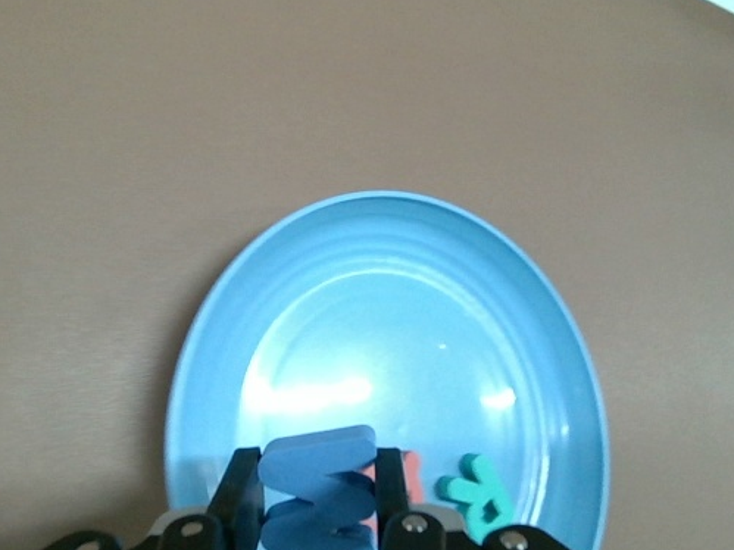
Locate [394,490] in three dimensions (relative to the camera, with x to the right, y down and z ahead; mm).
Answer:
(7, 51, 135)

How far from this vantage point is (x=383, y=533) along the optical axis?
122 mm

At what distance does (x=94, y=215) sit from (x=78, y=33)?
7.9 cm

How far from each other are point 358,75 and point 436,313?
127mm

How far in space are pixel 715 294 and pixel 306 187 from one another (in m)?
0.29

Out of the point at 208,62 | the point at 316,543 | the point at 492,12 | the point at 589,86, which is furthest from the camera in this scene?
the point at 589,86

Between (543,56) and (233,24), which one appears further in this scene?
(543,56)

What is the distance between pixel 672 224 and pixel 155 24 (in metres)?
0.33

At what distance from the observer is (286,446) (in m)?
0.15

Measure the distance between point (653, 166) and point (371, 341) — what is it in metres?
0.26

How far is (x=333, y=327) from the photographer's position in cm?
23.8

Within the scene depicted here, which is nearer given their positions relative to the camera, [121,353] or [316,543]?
[316,543]

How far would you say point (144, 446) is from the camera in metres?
0.20

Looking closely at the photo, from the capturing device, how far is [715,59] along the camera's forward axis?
470 millimetres

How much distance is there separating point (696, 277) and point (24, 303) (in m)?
0.38

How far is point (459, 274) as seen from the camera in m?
0.27

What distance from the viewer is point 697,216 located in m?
0.40

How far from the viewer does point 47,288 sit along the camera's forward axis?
0.20 m

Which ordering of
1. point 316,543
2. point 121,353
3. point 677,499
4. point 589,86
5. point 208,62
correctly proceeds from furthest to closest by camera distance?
point 589,86 > point 677,499 > point 208,62 > point 121,353 > point 316,543

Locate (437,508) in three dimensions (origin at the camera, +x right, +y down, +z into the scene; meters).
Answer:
(0.018, 0.058, 0.142)

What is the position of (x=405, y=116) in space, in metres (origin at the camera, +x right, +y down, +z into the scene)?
(0.020, -0.082, 0.296)

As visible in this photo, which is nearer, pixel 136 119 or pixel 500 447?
pixel 136 119

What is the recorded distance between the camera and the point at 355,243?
0.25 m
